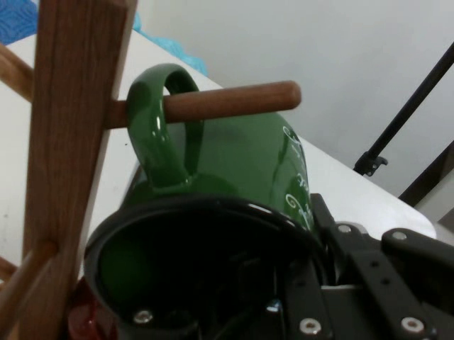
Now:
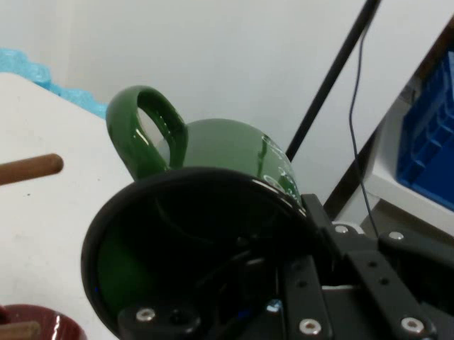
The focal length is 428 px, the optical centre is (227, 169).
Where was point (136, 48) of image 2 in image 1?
out of view
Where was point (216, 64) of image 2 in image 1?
[312, 16]
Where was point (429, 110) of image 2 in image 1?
out of view
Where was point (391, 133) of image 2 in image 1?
out of view
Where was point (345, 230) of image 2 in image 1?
on the gripper
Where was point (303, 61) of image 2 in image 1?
[416, 17]
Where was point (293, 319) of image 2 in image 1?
on the gripper
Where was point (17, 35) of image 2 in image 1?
out of view
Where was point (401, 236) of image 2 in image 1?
on the gripper
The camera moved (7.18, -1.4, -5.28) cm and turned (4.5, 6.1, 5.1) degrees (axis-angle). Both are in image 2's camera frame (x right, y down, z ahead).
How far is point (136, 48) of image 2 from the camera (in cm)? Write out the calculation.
Same point in image 1: out of view, so can't triangulate
Estimated depth: about 91.1 cm
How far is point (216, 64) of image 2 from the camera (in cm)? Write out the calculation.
Same point in image 1: (312, 16)
Lens distortion: small
Corrected for the turn = (312, 16) rotated by (-4.5, -6.1, -5.1) degrees = (252, 50)
Disparity in x = 252 - 216 = 36 px
Pixels from centre = 252 - 227 = 25 px
Depth = (focal length * move right - pixels from centre * move ahead) / disparity = (428 * 7.18 - 25 * (-5.28)) / 36 = (3073.04 - (-132)) / 36 = 3205.04 / 36 = 89.0 cm
